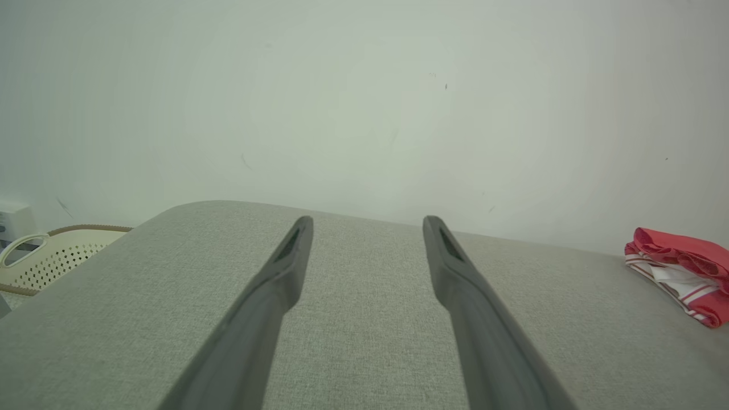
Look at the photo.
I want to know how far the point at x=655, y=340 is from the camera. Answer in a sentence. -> Relative to the camera, the point at x=655, y=340 sits at a depth of 10.8 in.
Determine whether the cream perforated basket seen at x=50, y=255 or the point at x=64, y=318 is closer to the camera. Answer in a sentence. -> In this photo, of the cream perforated basket seen at x=50, y=255 and the point at x=64, y=318, the one closer to the camera is the point at x=64, y=318.
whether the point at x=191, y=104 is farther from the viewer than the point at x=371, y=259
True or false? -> True.
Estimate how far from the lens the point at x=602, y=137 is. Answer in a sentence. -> The camera sees the point at x=602, y=137 at a depth of 21.7 in.
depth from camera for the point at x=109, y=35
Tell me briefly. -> The depth of the point at x=109, y=35 is 19.1 in.
